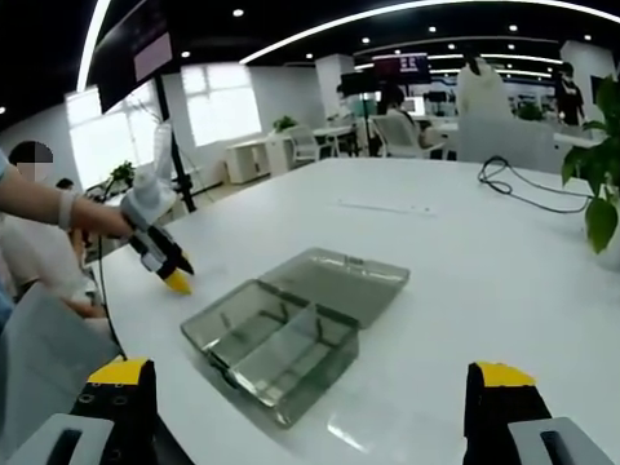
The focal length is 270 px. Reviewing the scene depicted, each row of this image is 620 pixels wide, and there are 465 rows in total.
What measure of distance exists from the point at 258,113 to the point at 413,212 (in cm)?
545.7

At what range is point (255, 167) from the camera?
4779 mm

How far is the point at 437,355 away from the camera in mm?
230

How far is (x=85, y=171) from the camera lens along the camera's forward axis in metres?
3.27

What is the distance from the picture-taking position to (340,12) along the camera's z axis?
3237mm

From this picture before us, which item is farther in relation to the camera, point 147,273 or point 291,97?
point 291,97

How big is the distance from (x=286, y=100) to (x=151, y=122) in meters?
2.99

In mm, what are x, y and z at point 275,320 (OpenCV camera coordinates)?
(-43, 109, 325)

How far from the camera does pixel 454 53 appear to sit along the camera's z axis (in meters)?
4.20

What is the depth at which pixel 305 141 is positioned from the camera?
3532 mm

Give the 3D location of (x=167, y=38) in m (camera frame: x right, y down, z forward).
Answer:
(-0.452, -0.625, 0.619)

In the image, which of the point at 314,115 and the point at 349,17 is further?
the point at 314,115

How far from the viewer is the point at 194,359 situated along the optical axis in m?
0.28

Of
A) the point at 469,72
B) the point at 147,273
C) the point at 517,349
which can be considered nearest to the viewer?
the point at 517,349

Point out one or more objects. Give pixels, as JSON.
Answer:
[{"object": "box", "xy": [273, 341]}]

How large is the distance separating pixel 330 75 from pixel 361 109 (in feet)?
7.08

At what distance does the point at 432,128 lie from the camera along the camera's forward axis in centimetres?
236.9

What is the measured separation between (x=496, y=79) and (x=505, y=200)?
1743 mm
